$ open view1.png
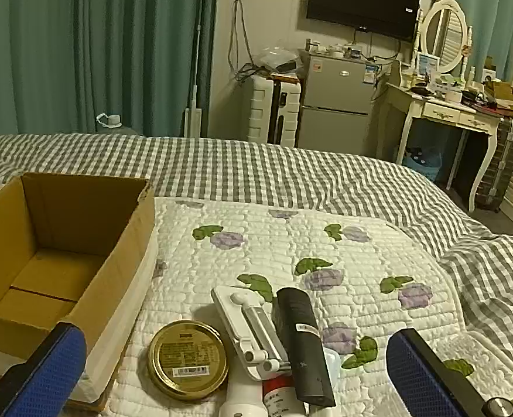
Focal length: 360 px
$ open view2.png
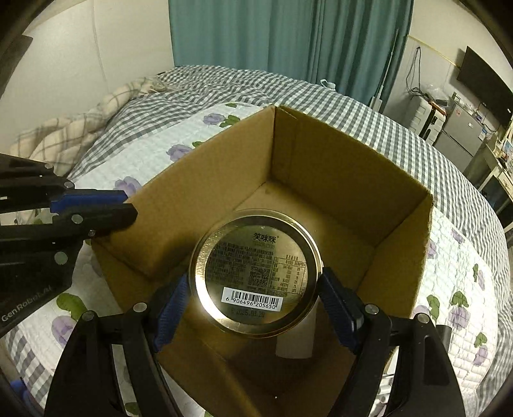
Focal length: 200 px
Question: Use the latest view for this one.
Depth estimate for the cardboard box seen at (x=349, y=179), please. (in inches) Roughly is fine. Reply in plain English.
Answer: The distance from the camera to the cardboard box seen at (x=349, y=179) comes out to 7 inches.

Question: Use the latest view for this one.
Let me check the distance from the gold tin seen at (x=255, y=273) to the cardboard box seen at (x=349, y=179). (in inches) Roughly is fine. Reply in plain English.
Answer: As the crow flies, the gold tin seen at (x=255, y=273) to the cardboard box seen at (x=349, y=179) is 6 inches.

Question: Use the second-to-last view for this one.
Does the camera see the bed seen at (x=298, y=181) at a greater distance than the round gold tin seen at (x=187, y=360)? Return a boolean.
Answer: True

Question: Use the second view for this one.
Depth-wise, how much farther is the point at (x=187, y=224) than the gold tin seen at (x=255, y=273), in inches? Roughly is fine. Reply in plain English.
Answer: Seen from the camera, the point at (x=187, y=224) lies further off than the gold tin seen at (x=255, y=273) by about 3 inches.

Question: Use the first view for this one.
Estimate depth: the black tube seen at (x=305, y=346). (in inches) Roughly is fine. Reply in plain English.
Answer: The image puts the black tube seen at (x=305, y=346) at a depth of 13 inches.

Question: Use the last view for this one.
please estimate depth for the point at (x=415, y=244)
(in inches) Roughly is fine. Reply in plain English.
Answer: Measured from the camera, the point at (x=415, y=244) is 5 inches away.

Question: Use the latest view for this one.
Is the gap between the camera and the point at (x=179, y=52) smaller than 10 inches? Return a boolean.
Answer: False

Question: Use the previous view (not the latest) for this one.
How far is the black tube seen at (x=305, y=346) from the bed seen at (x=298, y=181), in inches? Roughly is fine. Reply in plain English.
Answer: Measured in 3D, the distance from the black tube seen at (x=305, y=346) to the bed seen at (x=298, y=181) is 16 inches.

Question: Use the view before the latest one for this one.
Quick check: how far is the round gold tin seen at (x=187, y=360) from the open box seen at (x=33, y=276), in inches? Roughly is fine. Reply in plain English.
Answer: A string stretched from the round gold tin seen at (x=187, y=360) to the open box seen at (x=33, y=276) would measure 9 inches.

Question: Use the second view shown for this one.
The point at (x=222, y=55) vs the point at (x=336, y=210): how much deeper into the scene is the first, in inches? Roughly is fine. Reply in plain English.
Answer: How much farther the point at (x=222, y=55) is than the point at (x=336, y=210) from the camera: 28 inches.

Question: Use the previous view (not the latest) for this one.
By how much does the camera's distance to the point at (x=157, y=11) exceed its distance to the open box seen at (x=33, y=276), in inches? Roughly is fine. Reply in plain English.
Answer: The difference in camera distance, the point at (x=157, y=11) minus the open box seen at (x=33, y=276), is 62 inches.

